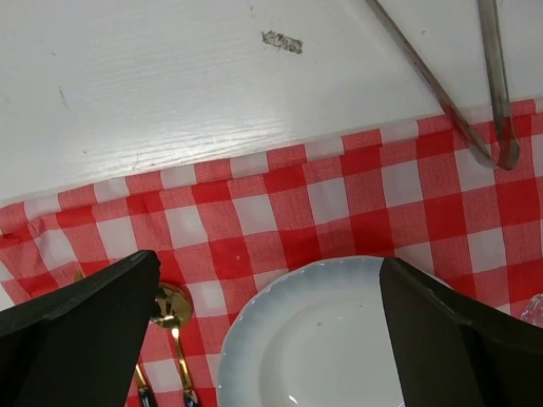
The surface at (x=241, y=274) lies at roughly 327 mm from the camera.
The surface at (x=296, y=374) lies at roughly 335 mm from the camera.
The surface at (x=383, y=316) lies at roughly 323 mm from the camera.
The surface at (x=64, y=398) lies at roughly 83 mm from the camera.
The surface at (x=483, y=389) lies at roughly 77 mm from the camera.
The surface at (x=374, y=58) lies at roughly 304 mm from the camera.
